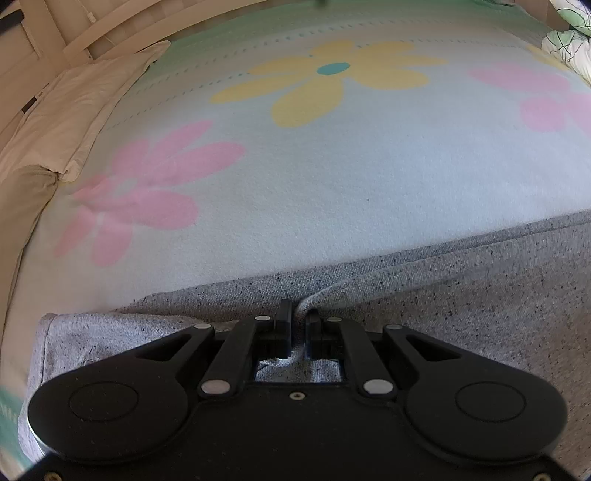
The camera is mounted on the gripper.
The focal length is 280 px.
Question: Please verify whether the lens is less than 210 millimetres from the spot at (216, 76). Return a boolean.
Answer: false

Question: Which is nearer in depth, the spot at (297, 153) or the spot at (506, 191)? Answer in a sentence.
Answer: The spot at (506, 191) is nearer the lens.

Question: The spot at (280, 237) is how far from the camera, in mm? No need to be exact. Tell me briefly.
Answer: Close to 195 millimetres.

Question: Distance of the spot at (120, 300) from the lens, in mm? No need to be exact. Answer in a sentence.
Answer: The camera is 193 millimetres from the spot at (120, 300).

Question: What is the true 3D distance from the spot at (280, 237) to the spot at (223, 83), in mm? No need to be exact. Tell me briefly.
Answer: Looks like 322 millimetres.

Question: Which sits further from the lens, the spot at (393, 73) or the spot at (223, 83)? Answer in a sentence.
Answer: The spot at (223, 83) sits farther back.

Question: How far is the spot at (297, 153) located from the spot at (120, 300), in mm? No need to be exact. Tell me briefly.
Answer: Somewhere around 202 millimetres.

